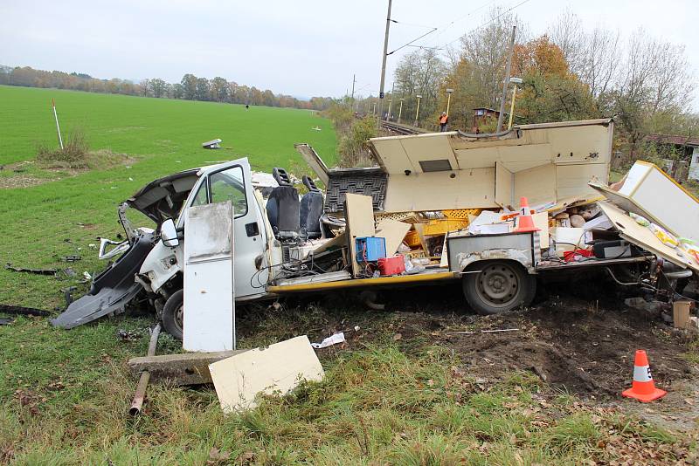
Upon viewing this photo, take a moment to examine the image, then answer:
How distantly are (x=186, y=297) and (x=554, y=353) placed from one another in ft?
12.5

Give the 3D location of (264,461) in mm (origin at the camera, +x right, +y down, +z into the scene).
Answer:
(-566, 1519, 3658)

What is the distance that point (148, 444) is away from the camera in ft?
13.5

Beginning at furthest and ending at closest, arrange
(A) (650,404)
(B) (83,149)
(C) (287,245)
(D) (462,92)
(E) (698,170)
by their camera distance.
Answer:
(D) (462,92) > (E) (698,170) > (B) (83,149) > (C) (287,245) > (A) (650,404)

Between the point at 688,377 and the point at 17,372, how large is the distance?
6214 millimetres

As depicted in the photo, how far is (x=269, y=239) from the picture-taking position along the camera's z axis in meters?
6.80

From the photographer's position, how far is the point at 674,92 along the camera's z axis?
31.4m

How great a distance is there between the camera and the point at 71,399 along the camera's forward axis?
4984 mm

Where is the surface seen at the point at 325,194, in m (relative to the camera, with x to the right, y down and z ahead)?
(-0.38, -0.62, 8.81)

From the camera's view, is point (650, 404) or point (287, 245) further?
point (287, 245)

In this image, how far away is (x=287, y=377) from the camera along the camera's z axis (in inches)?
197

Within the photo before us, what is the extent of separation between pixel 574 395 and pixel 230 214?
4.05m

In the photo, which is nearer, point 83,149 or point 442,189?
point 442,189

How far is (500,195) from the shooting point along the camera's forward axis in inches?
308

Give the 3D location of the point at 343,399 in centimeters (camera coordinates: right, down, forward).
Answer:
(-5, 139, 459)

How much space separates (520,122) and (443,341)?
25.6 m

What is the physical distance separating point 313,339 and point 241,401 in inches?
59.9

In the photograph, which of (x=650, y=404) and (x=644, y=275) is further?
(x=644, y=275)

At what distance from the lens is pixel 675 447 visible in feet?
11.1

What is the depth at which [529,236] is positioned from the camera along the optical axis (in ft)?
19.5

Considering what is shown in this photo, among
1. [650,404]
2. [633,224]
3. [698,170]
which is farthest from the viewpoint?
[698,170]

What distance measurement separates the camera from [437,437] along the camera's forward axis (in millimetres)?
3518

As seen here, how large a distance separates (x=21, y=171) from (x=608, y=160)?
67.3 ft
